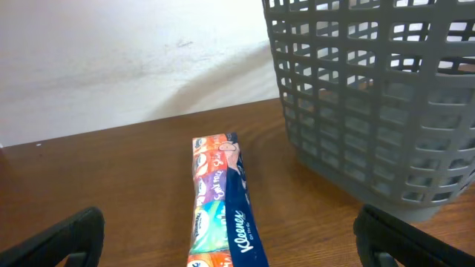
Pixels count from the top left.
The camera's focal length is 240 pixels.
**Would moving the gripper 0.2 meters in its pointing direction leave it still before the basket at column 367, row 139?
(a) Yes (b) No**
(b)

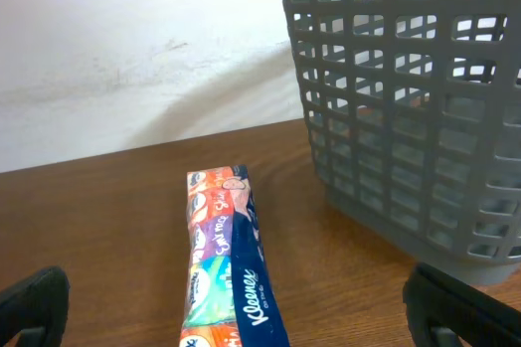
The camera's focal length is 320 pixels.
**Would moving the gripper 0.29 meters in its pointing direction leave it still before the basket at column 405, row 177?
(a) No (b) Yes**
(a)

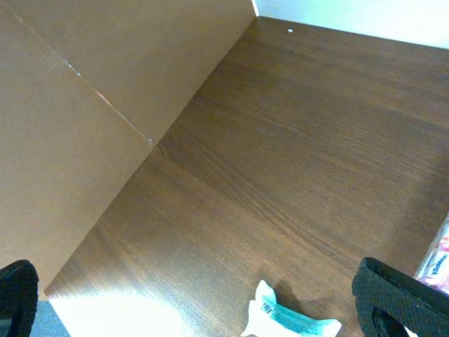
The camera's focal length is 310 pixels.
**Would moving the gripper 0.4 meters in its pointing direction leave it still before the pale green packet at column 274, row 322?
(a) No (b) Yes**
(a)

